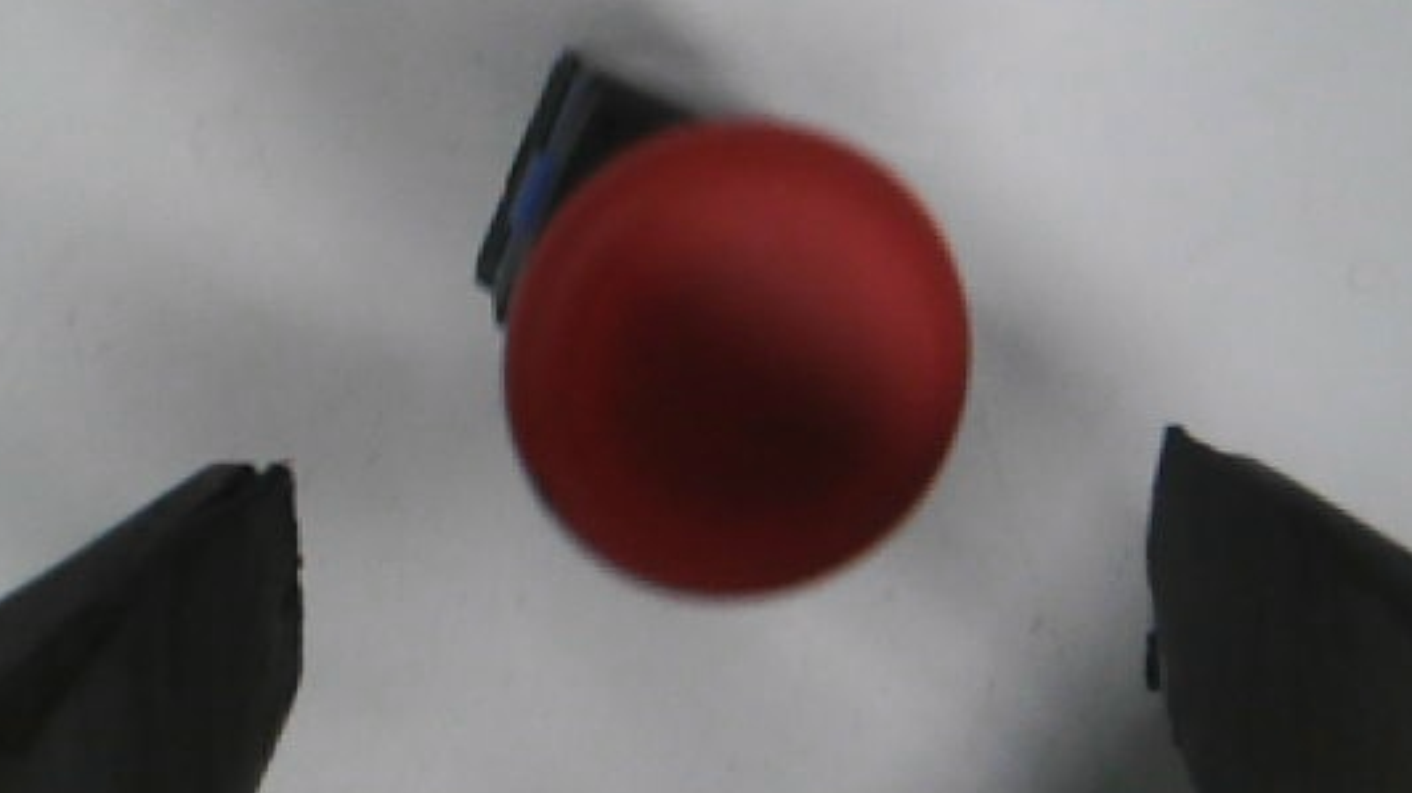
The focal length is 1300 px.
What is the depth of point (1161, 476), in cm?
11.7
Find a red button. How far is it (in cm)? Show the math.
Position in the image: (736, 356)
Opposite edges: (736, 123), (736, 590)
Size in pixels = 590 - 123 = 467 px
Actual size ≈ 3.8 cm
Depth = focal length · actual size / size in pixels = 1300 · 3.8 / 467 = 10.6 cm
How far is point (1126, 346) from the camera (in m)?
0.193
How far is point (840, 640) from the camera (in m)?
0.194
